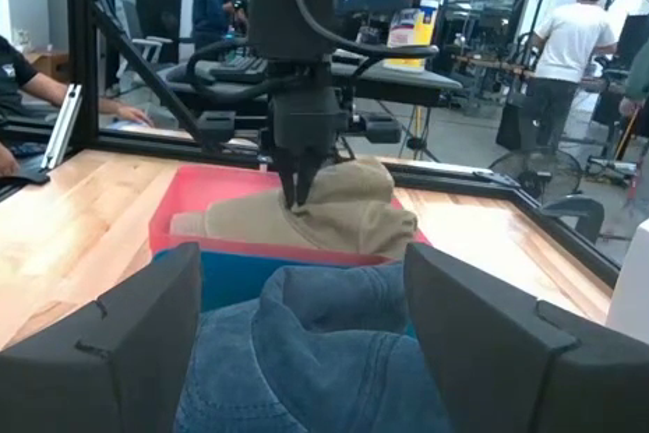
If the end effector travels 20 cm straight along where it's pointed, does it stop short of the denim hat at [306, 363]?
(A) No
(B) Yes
(A) No
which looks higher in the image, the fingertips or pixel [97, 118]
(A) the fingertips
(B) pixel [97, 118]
(B) pixel [97, 118]
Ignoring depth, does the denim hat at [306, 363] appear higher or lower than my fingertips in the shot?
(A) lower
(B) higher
(A) lower
